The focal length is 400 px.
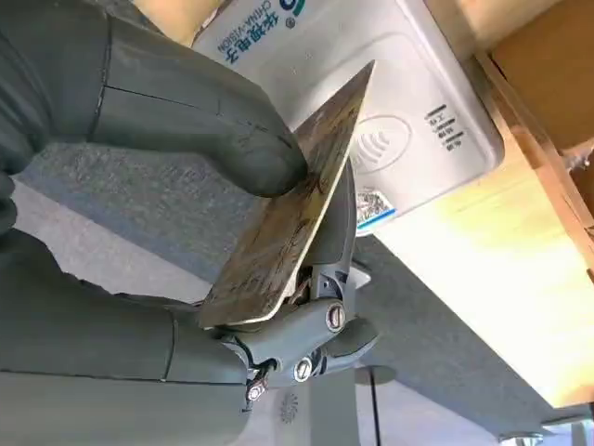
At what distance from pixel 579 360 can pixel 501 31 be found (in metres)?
0.373

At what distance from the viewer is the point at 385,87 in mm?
151

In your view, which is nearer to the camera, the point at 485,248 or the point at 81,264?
the point at 485,248

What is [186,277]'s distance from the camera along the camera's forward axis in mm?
1624

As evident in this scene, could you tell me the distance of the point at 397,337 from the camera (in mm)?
2031

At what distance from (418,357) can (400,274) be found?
851 millimetres

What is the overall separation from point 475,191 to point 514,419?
11.631 feet

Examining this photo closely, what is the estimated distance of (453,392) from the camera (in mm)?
2629

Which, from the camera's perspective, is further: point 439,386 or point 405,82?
point 439,386

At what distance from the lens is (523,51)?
0.512 ft

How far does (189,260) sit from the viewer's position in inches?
60.49

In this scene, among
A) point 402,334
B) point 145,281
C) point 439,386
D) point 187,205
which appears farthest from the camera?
point 439,386

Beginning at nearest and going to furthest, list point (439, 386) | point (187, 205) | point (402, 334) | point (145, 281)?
point (187, 205), point (145, 281), point (402, 334), point (439, 386)

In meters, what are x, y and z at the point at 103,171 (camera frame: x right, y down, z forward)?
(-0.585, -0.156, 1.201)

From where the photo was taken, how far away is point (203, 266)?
5.132 feet

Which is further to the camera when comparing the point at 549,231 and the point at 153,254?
the point at 153,254

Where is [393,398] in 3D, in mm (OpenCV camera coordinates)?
(651, 1191, 2721)

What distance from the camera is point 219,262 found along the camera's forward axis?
5.060 ft

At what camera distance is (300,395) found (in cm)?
123.5

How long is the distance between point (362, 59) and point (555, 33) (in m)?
0.074

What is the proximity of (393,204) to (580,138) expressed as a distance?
0.282 feet

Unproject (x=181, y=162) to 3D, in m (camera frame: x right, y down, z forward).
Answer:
(-0.340, -0.179, 1.176)
